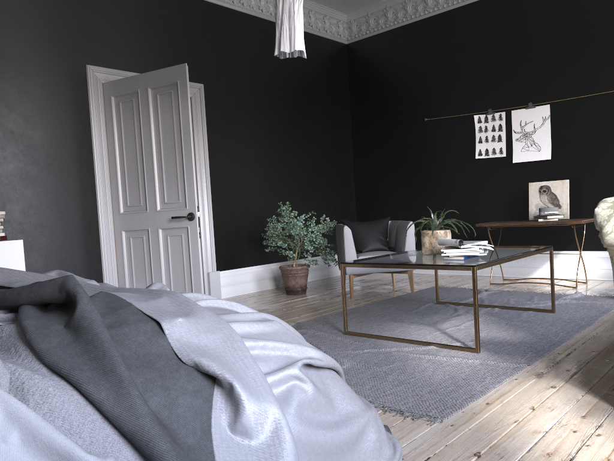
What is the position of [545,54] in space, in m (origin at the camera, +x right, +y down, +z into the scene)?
(2.81, -2.20, 6.27)

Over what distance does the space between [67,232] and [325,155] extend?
13.0 feet

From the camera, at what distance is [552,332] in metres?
3.78

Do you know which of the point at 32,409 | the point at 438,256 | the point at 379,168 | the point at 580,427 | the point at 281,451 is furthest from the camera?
the point at 379,168

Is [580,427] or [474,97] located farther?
[474,97]

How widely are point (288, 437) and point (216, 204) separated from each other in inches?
205

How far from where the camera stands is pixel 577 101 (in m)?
6.08

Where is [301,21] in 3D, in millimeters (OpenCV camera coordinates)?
(-32, -1238, 2996)

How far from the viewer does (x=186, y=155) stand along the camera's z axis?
4.89m

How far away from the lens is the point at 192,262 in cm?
495

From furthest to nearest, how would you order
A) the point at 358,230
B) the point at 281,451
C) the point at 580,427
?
the point at 358,230
the point at 580,427
the point at 281,451

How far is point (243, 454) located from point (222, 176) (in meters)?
5.35

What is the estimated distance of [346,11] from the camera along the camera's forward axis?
7878 mm

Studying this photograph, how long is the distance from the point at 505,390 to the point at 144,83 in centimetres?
414

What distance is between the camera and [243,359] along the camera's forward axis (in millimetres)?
1463

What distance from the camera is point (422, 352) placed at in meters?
3.46

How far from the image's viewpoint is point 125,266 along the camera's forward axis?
536 cm

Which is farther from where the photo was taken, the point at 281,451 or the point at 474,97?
the point at 474,97

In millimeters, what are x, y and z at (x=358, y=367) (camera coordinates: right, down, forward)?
(313, 763, 3212)

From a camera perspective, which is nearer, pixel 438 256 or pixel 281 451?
pixel 281 451

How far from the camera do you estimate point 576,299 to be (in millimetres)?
4955

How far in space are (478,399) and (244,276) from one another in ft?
14.3

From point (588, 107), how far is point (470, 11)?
1989mm
